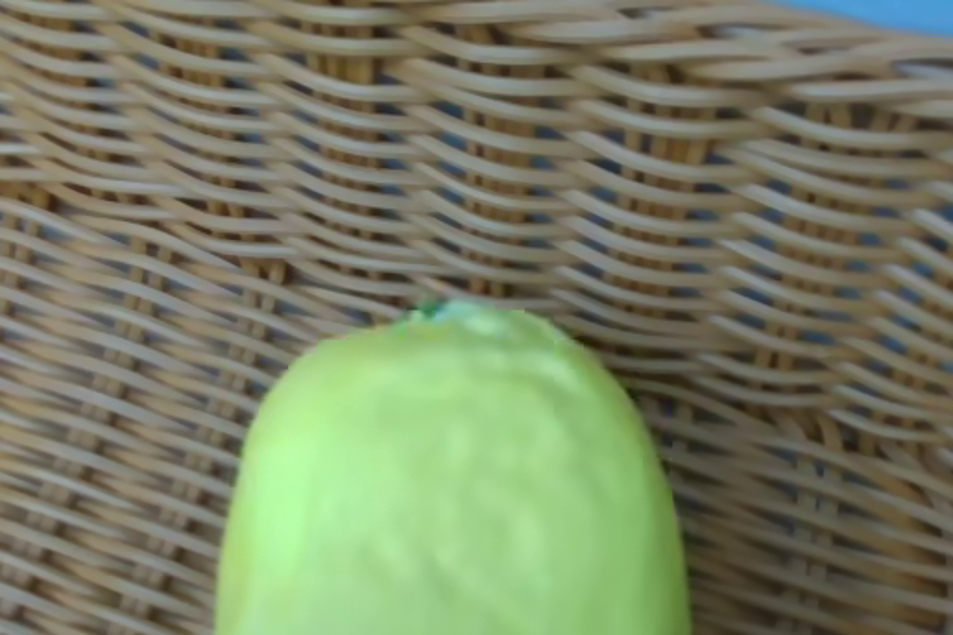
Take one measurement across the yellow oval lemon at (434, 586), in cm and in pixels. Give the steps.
True size ~ 5.6 cm
Endpoints: (218, 586), (686, 586)
Apparent size = 686 - 218 = 468 px
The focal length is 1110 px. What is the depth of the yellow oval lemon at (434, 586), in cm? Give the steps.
Depth = focal length * true size / apparent size = 1110 * 5.6 / 468 = 13.3 cm
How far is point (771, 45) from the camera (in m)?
0.138
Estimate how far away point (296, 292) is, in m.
0.195
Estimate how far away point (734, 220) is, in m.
0.159
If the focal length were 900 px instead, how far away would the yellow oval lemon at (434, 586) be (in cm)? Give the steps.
Depth = focal length * true size / apparent size = 900 * 5.6 / 468 = 10.8 cm
